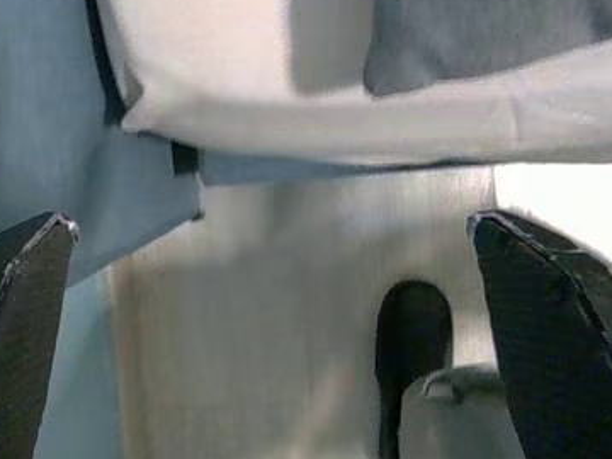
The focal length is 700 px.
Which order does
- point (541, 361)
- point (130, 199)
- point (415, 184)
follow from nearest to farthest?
point (541, 361), point (130, 199), point (415, 184)

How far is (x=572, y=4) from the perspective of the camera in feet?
0.717

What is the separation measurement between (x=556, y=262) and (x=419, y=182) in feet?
2.032

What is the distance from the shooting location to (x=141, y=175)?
405 millimetres

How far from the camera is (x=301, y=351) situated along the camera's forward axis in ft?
2.372

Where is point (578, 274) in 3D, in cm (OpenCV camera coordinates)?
(3.3, 0.5, 8.9)

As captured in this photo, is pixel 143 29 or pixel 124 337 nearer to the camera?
pixel 143 29

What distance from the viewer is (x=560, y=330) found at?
0.089 meters

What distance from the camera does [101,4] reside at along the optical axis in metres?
0.319

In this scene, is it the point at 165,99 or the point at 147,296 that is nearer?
the point at 165,99

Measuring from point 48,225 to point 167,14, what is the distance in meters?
0.229

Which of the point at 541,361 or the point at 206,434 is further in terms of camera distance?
the point at 206,434

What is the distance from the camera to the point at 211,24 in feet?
0.985

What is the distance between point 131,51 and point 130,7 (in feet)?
0.068

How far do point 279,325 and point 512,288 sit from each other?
62.8cm

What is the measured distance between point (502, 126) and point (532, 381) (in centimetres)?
22.0

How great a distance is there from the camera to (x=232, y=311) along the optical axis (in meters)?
0.724

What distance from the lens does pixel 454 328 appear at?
0.711m

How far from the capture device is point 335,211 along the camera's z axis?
2.338 feet

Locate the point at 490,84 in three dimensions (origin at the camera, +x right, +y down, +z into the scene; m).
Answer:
(0.072, -0.058, 0.278)

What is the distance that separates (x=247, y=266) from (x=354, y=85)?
44.9cm

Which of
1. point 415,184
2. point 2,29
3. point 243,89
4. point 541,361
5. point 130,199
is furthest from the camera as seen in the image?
point 415,184

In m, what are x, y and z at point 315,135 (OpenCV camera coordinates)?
(0.004, -0.043, 0.308)
